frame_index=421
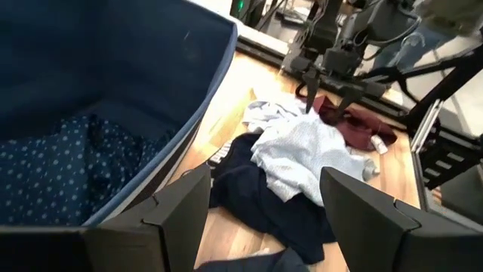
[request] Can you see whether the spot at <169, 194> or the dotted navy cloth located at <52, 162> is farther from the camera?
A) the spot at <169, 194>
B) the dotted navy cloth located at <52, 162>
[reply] B
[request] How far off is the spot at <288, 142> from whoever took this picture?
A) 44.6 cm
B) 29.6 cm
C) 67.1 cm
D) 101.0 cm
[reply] A
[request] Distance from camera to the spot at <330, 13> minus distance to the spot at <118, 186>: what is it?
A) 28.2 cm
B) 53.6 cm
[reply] A
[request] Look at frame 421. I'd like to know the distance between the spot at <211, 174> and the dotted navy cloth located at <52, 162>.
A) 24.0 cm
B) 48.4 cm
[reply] A
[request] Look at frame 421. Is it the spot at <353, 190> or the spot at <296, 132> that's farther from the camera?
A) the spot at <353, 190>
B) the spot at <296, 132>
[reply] B
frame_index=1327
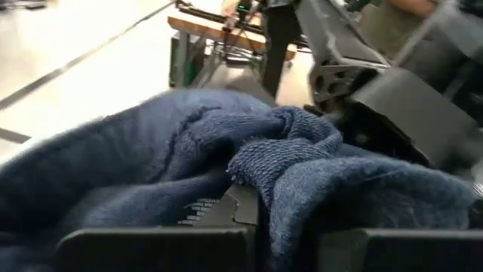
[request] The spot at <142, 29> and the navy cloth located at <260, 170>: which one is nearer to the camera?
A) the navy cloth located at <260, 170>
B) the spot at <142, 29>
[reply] A
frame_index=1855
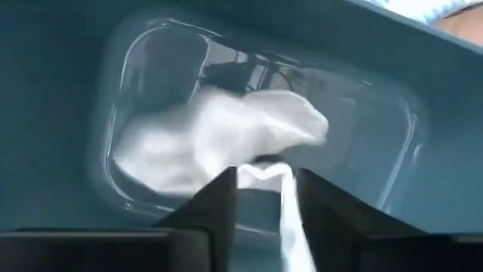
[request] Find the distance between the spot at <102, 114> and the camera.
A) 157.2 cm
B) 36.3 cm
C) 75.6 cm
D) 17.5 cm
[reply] D
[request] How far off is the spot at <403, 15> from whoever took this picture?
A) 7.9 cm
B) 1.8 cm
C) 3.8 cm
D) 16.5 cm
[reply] D
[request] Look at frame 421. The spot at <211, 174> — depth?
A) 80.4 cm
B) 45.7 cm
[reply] B
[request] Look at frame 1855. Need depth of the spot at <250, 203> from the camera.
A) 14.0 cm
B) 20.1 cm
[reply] B
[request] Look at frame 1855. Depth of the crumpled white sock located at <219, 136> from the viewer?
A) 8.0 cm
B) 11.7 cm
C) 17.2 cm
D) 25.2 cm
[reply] C
